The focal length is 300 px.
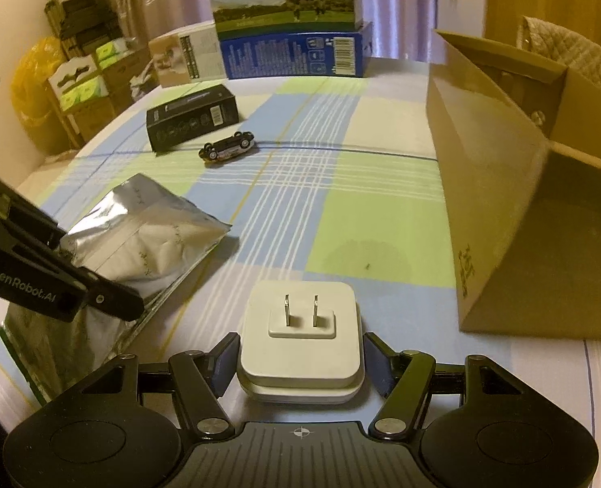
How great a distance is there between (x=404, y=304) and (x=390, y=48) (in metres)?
1.48

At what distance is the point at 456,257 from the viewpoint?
0.20 meters

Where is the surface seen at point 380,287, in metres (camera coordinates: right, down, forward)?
(0.054, 0.029, 0.200)

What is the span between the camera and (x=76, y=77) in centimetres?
107.0

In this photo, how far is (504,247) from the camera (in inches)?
4.55

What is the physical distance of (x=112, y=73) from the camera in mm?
944

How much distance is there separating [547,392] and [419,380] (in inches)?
5.72

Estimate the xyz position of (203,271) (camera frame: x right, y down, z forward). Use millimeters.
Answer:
(-74, 21, 225)

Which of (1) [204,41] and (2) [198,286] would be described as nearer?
(2) [198,286]

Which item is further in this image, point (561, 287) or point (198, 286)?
point (198, 286)

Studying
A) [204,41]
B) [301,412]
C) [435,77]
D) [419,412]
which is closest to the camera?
[419,412]

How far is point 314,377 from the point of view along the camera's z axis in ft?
0.37

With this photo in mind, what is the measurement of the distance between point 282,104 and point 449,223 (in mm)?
321

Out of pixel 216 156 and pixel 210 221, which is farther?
pixel 216 156

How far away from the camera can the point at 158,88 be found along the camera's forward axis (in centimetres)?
62.0

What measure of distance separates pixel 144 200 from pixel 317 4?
0.47 meters

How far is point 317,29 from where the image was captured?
45.2 cm

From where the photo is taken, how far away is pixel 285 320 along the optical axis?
12.9 cm

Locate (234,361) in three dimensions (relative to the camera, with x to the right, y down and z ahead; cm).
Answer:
(-2.8, 4.9, 11.9)

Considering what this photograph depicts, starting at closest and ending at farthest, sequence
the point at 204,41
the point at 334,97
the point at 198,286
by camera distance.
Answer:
the point at 198,286, the point at 334,97, the point at 204,41

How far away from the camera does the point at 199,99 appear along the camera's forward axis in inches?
15.00

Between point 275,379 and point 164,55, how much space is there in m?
0.72

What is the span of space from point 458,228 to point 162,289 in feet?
0.69
